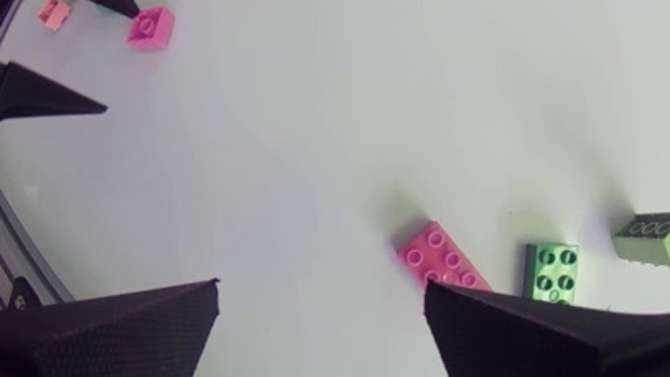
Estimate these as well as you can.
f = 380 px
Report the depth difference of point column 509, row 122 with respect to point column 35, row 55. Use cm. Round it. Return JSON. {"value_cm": -8}
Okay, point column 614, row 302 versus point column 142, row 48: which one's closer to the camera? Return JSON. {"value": "point column 614, row 302"}
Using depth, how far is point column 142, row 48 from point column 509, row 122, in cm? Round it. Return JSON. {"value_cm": 30}
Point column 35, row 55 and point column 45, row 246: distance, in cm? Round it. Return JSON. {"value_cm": 22}
